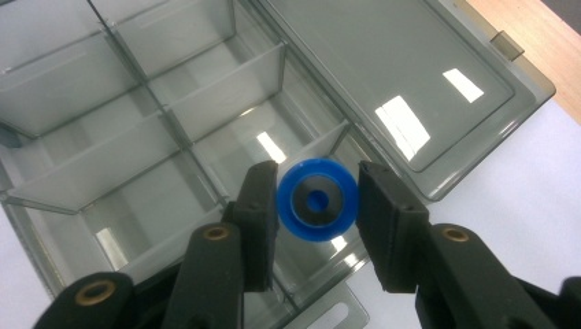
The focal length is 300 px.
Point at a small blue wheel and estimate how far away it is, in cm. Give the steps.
Location: (317, 195)
Edge pixels: (317, 159), (317, 240)
Size in pixels = 240 - 159 = 81 px
True size ≈ 2.4 cm
Depth = focal length · true size / size in pixels = 300 · 2.4 / 81 = 8.9 cm
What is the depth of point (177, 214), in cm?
15.1
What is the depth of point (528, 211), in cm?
17.0
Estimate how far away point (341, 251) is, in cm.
15.3
